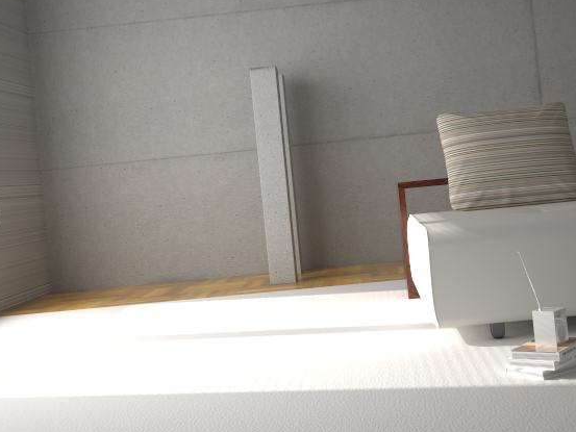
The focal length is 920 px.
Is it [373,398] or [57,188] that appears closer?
[373,398]

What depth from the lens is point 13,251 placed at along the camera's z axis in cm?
749

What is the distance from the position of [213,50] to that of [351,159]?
156cm

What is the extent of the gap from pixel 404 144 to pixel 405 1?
4.10ft

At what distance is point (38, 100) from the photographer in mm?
8231

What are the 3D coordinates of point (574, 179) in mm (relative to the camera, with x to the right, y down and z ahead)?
(1651, -209, 5242)

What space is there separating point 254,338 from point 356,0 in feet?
13.5

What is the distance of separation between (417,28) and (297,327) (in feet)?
12.5

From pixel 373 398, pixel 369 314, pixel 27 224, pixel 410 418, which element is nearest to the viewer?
pixel 410 418

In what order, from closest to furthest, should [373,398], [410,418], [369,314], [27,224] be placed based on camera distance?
[410,418], [373,398], [369,314], [27,224]

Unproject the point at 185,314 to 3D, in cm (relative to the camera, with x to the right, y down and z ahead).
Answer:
(-65, 63, 598)

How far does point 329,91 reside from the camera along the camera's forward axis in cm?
801

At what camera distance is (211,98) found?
8.10 meters

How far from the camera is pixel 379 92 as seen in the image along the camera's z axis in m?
7.97

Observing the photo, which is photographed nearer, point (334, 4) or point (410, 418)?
point (410, 418)

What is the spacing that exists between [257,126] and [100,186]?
185 cm

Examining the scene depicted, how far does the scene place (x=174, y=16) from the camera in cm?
809

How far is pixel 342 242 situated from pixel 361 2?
2.11 m

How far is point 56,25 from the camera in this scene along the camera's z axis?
819cm

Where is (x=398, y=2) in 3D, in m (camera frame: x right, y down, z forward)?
(0.96, -1.87, 7.92)

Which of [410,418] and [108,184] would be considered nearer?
[410,418]

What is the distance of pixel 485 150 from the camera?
5.35 m

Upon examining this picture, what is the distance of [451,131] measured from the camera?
18.1 feet
